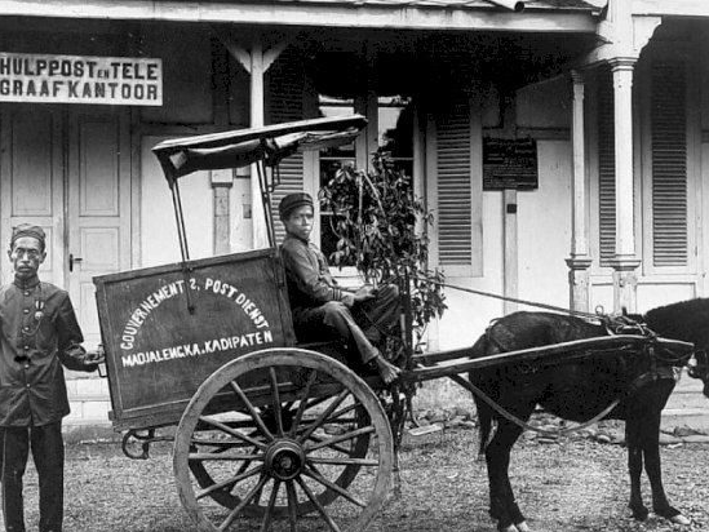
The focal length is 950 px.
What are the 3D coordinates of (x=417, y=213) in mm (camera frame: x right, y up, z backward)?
(633, 523, -9492)

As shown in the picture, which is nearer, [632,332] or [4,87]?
[632,332]

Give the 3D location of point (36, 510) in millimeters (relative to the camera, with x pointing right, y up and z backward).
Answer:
(-1977, -1522, -5975)

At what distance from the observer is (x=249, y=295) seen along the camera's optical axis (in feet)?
15.5

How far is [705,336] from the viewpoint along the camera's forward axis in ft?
18.8

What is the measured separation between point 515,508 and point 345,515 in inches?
41.2

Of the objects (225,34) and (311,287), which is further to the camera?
(225,34)

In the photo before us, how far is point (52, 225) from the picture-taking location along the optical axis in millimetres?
9349

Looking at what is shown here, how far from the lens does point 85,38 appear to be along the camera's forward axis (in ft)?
30.3

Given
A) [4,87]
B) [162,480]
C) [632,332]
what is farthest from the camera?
[4,87]

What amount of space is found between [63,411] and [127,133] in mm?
4946

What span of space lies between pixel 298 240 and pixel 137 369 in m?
1.08

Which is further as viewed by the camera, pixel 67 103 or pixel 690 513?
pixel 67 103

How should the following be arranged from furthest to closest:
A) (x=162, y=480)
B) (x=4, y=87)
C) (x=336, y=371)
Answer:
(x=4, y=87), (x=162, y=480), (x=336, y=371)

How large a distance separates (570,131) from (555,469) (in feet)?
14.5

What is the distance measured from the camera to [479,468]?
280 inches

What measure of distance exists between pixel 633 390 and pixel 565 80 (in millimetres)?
5435

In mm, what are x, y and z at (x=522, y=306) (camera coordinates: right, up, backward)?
(1804, -437, -10210)

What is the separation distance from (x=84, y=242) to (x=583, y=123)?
16.7 ft

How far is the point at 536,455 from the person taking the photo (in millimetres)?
7533

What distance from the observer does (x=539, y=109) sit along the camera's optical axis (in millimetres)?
10186

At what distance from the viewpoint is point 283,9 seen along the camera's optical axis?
8.15 meters

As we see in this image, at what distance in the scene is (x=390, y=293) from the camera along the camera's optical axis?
16.5ft
